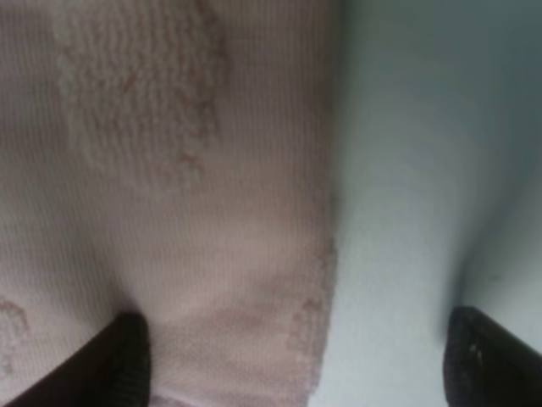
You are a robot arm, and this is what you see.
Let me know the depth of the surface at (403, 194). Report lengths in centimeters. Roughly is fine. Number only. 10
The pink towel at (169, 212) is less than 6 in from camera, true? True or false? true
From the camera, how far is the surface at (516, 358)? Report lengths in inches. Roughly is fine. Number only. 3
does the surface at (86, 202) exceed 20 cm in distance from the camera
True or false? false
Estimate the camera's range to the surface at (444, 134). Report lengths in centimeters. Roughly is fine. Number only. 10
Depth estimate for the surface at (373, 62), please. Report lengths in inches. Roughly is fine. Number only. 4
